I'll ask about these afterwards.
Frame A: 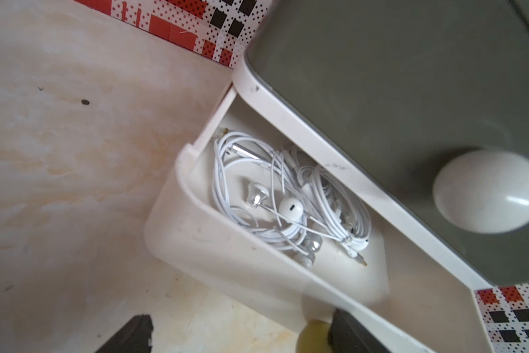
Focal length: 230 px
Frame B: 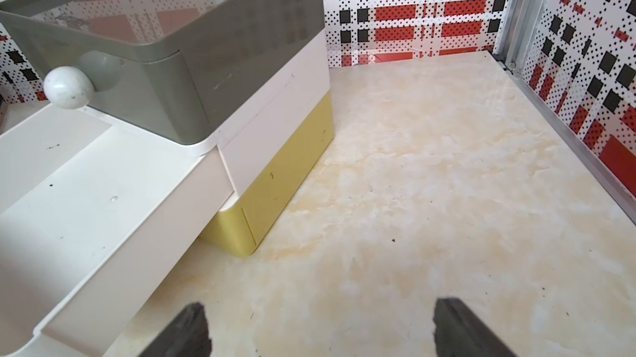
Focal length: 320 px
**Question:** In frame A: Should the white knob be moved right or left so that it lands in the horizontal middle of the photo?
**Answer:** Left.

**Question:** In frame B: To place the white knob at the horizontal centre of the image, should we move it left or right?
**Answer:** Right.

